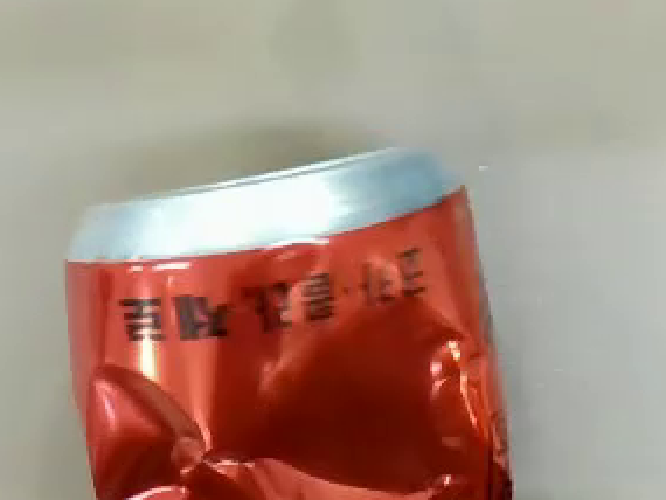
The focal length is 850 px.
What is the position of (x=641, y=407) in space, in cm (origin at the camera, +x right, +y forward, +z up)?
(5.8, 15.0, -2.8)

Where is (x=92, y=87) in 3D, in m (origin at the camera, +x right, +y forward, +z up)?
(-0.042, 0.143, 0.029)

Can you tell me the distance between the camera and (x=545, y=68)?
145 mm

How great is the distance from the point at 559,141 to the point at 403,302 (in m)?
0.06

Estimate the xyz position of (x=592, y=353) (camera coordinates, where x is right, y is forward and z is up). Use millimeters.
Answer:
(47, 149, -18)

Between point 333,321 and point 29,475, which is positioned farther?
point 29,475

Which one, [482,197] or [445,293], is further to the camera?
[482,197]

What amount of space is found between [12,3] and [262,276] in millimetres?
82

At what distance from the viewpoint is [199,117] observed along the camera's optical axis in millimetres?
144

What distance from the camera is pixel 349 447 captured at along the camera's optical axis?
0.329ft

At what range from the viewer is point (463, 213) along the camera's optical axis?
0.355ft

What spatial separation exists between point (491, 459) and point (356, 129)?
0.208ft

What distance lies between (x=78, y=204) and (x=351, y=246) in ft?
0.21

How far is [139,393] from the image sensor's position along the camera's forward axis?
0.10 metres

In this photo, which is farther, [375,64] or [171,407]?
[375,64]

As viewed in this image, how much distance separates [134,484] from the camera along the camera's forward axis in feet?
0.33

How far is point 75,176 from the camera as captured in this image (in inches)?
5.65

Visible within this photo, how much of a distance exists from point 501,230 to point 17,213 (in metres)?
0.09

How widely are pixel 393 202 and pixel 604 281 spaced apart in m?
0.06

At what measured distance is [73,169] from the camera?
143 millimetres

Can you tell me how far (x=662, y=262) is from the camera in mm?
148
